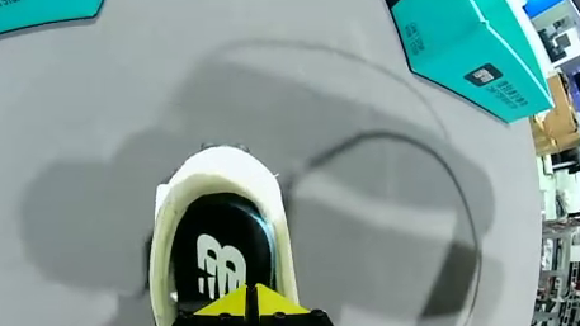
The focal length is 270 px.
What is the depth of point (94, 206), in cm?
19.5
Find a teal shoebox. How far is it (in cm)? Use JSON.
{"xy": [437, 5], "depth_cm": 22.3}
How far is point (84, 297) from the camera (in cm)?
18.1
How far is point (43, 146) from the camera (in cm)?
18.7
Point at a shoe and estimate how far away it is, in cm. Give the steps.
Location: (222, 240)
Edge pixels: (150, 257), (287, 230)
Size in pixels = sqrt((287 - 150)^2 + (257 - 230)^2) = 140 px
Real size ≈ 6.9 cm
Depth = focal length * real size / size in pixels = 270 * 6.9 / 140 = 13.3 cm
